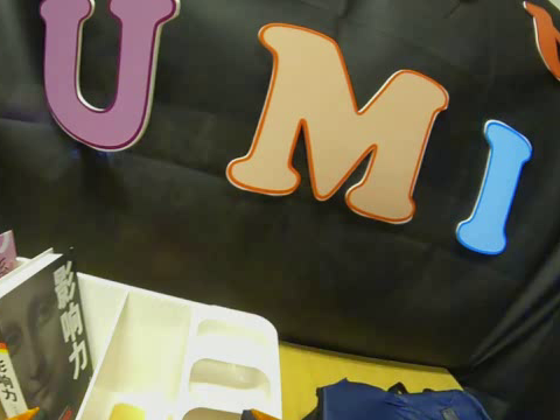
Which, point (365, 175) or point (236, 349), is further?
point (365, 175)

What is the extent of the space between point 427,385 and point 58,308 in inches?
30.44

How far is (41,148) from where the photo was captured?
51.0cm

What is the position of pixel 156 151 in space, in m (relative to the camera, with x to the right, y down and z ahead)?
(-0.182, -0.106, 0.543)

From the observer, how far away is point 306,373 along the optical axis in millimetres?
624

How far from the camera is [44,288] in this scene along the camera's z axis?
27.9cm

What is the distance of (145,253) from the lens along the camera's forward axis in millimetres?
596

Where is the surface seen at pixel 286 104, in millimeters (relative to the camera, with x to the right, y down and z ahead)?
(18, -178, 544)

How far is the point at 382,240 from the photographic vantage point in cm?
65.3

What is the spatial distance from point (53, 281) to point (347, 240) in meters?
0.48

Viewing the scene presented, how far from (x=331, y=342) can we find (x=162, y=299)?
1.480ft

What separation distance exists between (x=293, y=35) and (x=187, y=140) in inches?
9.87

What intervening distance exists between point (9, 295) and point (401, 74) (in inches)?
24.68

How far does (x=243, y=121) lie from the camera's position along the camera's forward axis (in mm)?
547

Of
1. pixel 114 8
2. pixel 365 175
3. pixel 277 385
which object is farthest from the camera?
pixel 365 175

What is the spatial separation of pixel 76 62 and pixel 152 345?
49.1 centimetres

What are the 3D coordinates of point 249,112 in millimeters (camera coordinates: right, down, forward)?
(-38, -165, 544)

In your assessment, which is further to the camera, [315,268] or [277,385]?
[315,268]

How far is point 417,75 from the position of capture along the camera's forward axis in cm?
56.6

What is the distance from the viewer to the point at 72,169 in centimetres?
53.1

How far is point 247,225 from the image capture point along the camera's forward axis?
60.7cm

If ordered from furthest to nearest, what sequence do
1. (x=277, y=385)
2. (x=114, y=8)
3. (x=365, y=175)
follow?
(x=365, y=175) → (x=114, y=8) → (x=277, y=385)
